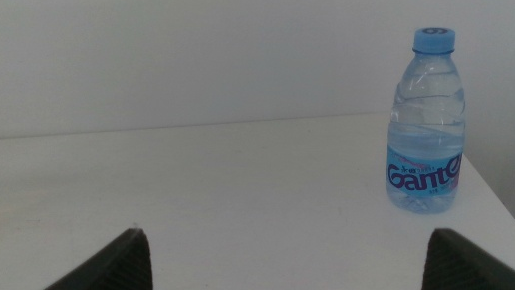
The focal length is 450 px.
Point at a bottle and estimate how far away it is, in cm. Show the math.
Location: (426, 128)
Opposite edges: (421, 212), (432, 28)
Size in pixels = √((432 - 421)² + (212 - 28)²) = 184 px
Actual size ≈ 15.9 cm
Distance from the camera = focal length · actual size / size in pixels = 450 · 15.9 / 184 = 38.9 cm
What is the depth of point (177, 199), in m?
0.463
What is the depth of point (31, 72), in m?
0.590
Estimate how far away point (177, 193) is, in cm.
47.3
